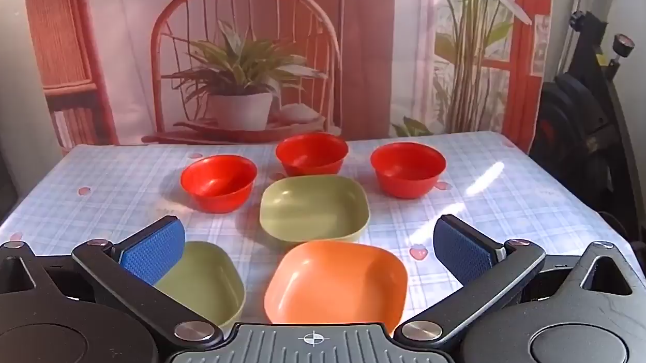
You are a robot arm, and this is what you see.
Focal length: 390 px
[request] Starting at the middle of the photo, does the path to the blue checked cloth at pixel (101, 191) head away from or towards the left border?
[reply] Towards.
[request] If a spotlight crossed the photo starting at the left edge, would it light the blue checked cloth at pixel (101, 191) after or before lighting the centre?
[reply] Before.
